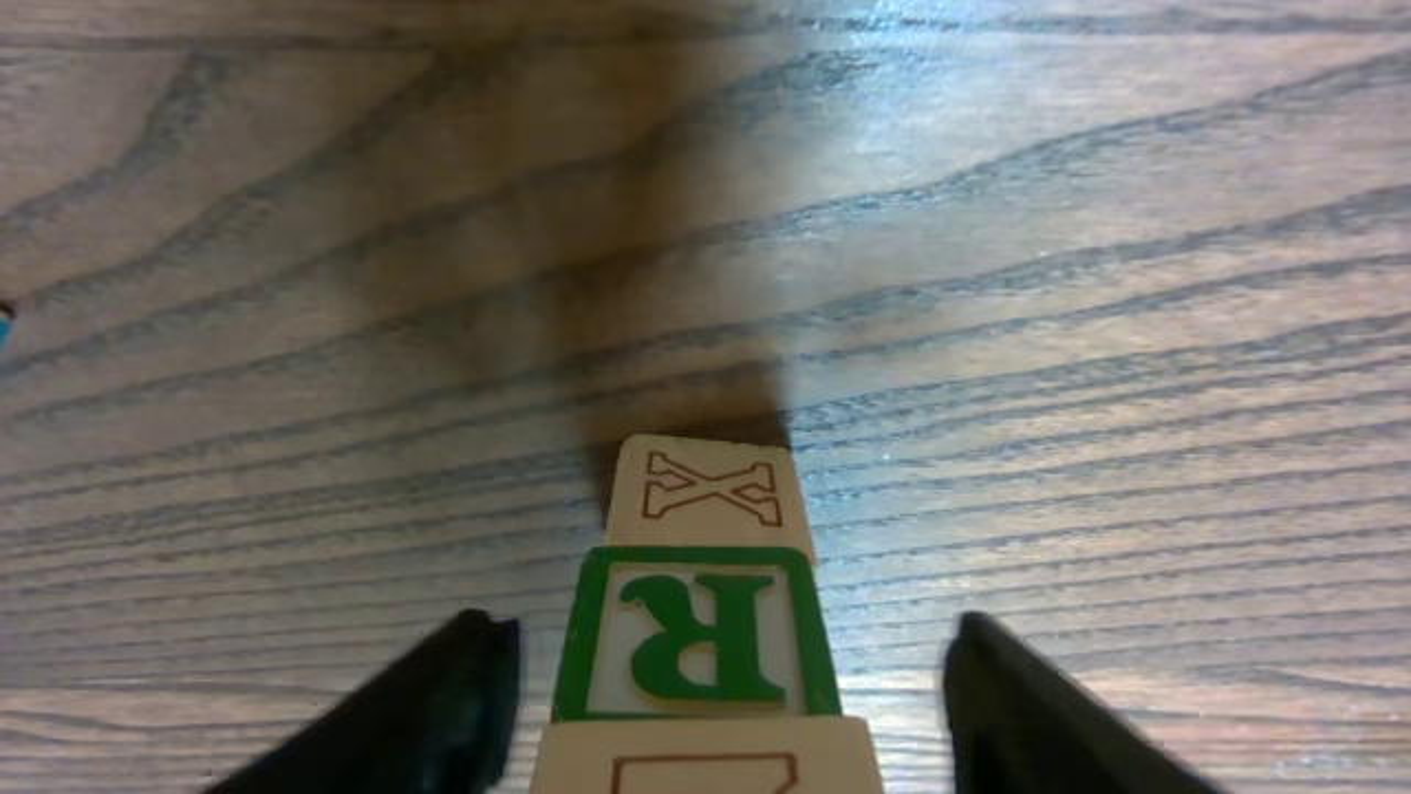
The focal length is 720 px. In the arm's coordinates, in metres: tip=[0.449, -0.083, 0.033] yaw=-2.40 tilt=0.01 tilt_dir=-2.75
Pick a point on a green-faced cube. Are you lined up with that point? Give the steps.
Green-faced cube: at (697, 638)
Spot straight below the gripper: (702, 494)
Gap right in the picture ≈ 0.000 m
Gap up in the picture ≈ 0.011 m (measured in the arm's xy plane; from this camera angle, the point appears below the landing spot)
Picture right, in the arm's axes = (cos(yaw), sin(yaw)) = (cos(-2.40), sin(-2.40)) = (-0.737, -0.675)
Picture up, in the arm's axes = (-sin(yaw), cos(yaw)) = (0.675, -0.737)
Move = gap right * picture right + gap up * picture up = 0.000 * (-0.737, -0.675) + 0.011 * (0.675, -0.737) = (0.007, -0.008) m
Target = tip + move = (0.449, -0.083) + (0.007, -0.008) = (0.456, -0.091) m
Length of the move = sqrt(0.007^2 + (-0.008)^2) = 0.011 m
Lined up (within 0.02 m)? 0.011 < 0.02, so yes
